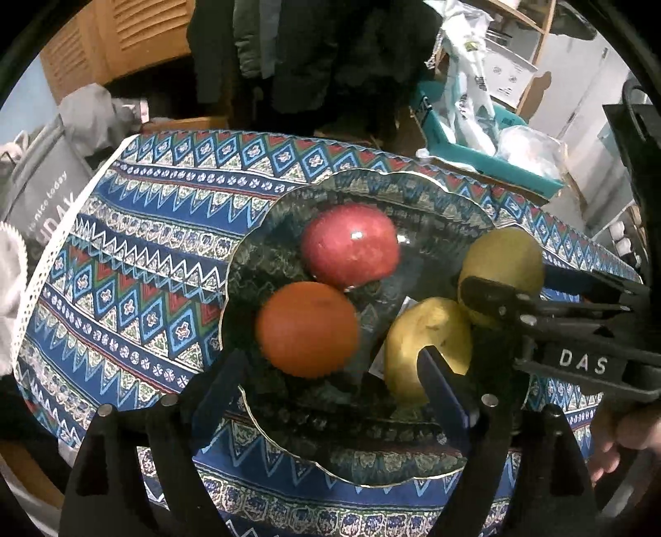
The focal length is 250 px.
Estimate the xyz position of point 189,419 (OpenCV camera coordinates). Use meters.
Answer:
(-0.043, 0.043, 0.061)

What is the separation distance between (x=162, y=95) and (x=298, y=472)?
946 mm

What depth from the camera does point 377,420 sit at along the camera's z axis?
0.554 ft

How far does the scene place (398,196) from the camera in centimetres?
21.7

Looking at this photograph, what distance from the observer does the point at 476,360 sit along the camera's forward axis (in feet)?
0.57

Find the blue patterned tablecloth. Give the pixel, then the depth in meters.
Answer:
[136, 256], 0.209 meters

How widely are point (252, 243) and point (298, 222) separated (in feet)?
0.14

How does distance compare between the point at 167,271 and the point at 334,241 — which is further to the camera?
the point at 167,271

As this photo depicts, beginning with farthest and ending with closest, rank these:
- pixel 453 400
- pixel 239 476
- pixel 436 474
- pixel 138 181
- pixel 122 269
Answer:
pixel 138 181 > pixel 122 269 > pixel 239 476 > pixel 436 474 > pixel 453 400

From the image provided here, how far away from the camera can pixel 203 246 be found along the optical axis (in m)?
0.22

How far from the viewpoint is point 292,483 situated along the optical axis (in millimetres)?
136

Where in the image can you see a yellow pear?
(410, 350)

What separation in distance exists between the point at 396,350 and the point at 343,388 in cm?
6.0

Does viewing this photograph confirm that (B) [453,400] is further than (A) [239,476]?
No

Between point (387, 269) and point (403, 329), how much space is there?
0.05 m

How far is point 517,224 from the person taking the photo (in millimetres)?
222

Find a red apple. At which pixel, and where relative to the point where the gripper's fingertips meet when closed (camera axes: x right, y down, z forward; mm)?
[349,245], offset (14, -56, 34)

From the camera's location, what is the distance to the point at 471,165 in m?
0.36

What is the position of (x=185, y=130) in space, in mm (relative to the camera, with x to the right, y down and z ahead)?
(-201, -207, 269)

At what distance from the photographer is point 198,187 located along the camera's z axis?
9.66 inches

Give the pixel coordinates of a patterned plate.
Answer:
(359, 459)
